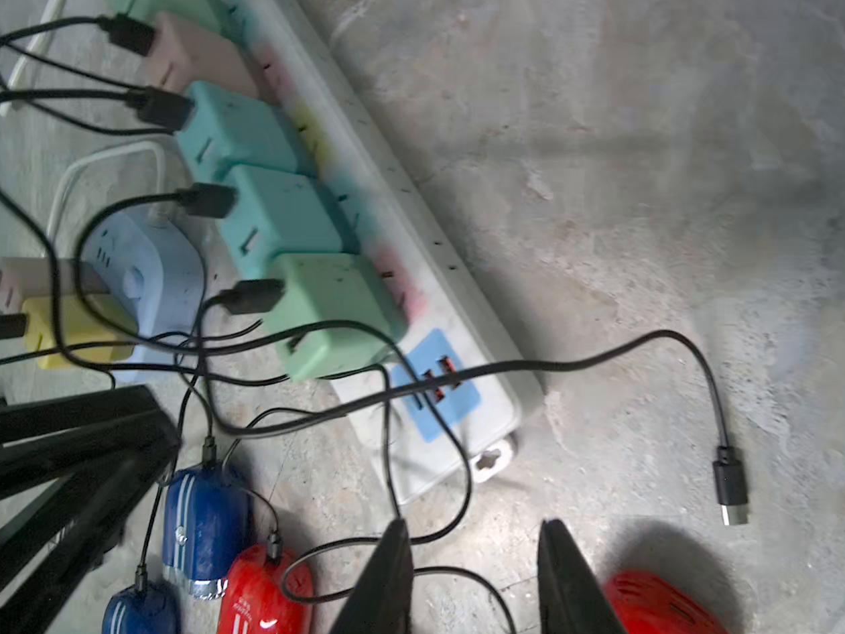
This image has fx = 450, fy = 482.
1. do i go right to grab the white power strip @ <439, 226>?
nope
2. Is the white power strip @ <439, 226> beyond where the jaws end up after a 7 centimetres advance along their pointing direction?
yep
